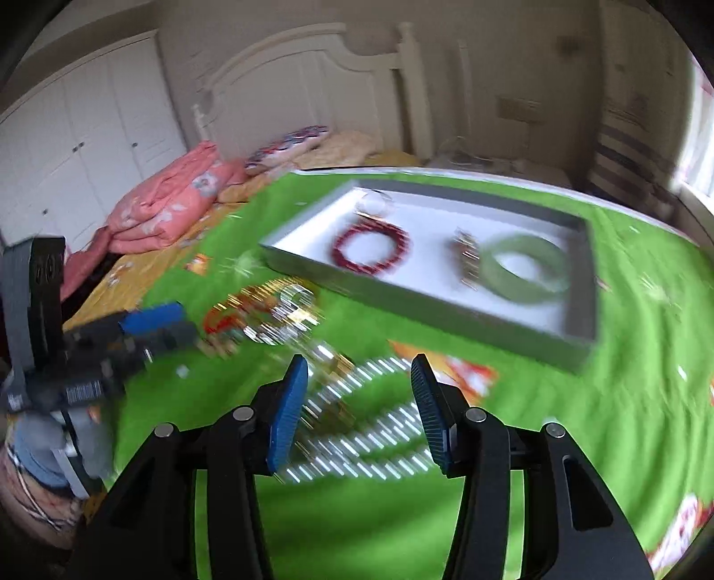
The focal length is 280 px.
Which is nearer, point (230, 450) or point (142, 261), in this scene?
point (230, 450)

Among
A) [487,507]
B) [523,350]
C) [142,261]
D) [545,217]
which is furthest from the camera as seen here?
[142,261]

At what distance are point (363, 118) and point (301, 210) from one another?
85.8cm

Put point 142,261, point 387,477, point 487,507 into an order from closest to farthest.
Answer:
point 487,507
point 387,477
point 142,261

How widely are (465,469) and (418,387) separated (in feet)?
0.148

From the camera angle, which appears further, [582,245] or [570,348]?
[582,245]

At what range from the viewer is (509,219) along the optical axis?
25.6 centimetres

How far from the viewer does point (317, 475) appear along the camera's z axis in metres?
0.125

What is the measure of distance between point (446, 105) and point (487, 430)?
108.9cm

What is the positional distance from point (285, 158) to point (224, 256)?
0.710m

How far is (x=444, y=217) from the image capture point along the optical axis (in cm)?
28.6

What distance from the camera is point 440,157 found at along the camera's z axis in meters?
0.891

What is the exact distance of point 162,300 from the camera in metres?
0.280

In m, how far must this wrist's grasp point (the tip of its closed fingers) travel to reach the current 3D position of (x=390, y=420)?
0.038

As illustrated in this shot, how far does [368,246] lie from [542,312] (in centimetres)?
17.1

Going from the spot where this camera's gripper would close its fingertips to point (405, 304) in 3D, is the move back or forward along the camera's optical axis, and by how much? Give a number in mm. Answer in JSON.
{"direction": "forward", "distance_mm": 57}

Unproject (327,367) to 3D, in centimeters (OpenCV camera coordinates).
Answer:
(-2.0, 4.7, 17.4)

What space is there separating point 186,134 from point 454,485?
2474 mm

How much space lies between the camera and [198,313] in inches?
9.76

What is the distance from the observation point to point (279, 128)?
3.872 feet

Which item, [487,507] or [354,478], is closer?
[487,507]

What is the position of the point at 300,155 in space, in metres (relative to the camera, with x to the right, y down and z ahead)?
(-0.209, -0.500, 0.884)

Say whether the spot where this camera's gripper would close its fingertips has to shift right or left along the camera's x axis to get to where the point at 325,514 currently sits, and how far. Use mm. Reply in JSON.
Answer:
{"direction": "left", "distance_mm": 19}

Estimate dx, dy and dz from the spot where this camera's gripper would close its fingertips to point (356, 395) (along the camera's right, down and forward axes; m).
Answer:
(-0.003, 0.024, 0.030)

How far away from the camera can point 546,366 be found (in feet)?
0.466

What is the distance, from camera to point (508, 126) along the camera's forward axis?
0.744 metres

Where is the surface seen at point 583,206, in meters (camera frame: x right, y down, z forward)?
(0.309, -0.121, 0.269)
